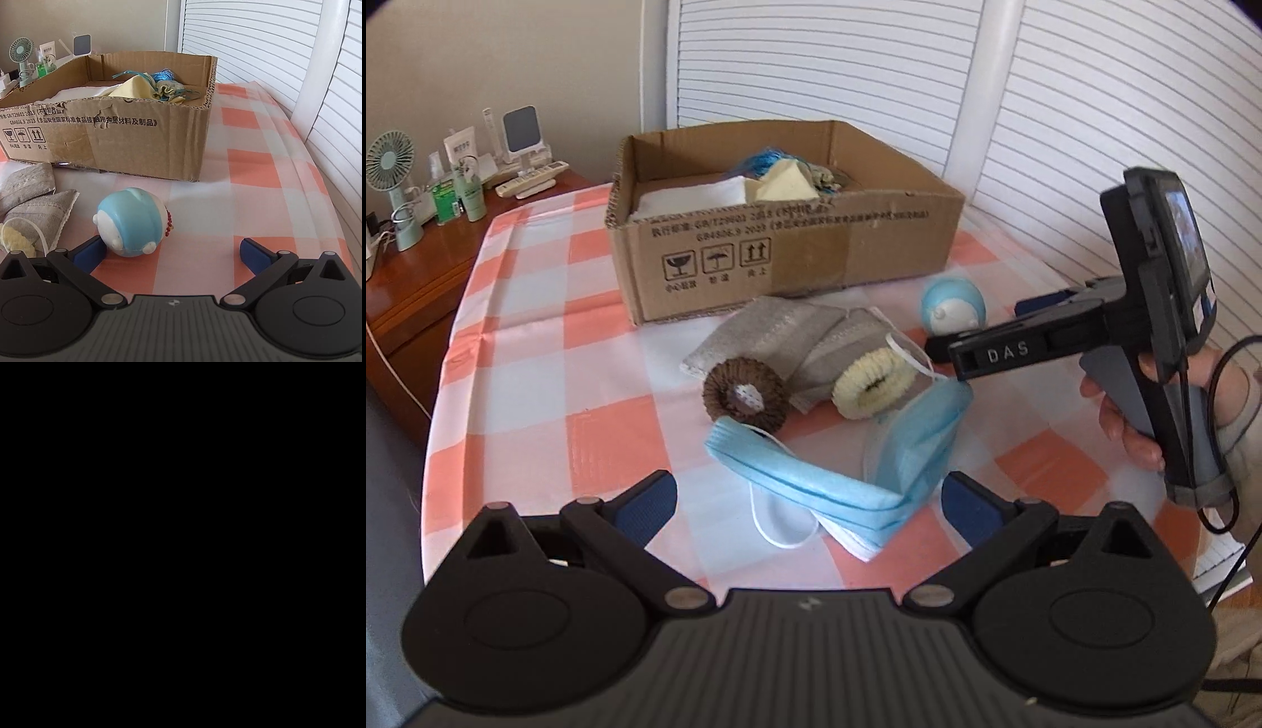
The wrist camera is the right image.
Input: depth of the brown scrunchie at (745, 397)
A) 423 millimeters
B) 818 millimeters
C) 113 millimeters
D) 218 millimeters
Output: D
Input: Next: the cardboard box at (780, 247) or the spot at pixel (975, 342), which is closer to the camera?
A) the spot at pixel (975, 342)
B) the cardboard box at (780, 247)
Output: A
Input: Find which of the spot at pixel (841, 440) and the spot at pixel (756, 94) lies farther from the camera.
A) the spot at pixel (756, 94)
B) the spot at pixel (841, 440)
Output: A
Input: the depth at the ball at (954, 308)?
A) 256 millimeters
B) 121 millimeters
Output: A
Input: What's the distance from my viewpoint to the spot at pixel (739, 255)?
A) 133 millimeters
B) 254 millimeters
C) 70 millimeters
D) 484 millimeters
Output: B
Input: Checking: how far is the spot at pixel (750, 138) from my camera right now?
A) 419 millimeters
B) 943 millimeters
C) 629 millimeters
Output: A
Input: camera to the spot at pixel (639, 356) longer than camera to the spot at pixel (798, 150)?
A) Yes
B) No
Output: B
Input: How far off is the ball at (954, 308) from the brown scrunchie at (745, 397)?
A) 143 millimeters
B) 96 millimeters
C) 65 millimeters
Output: A
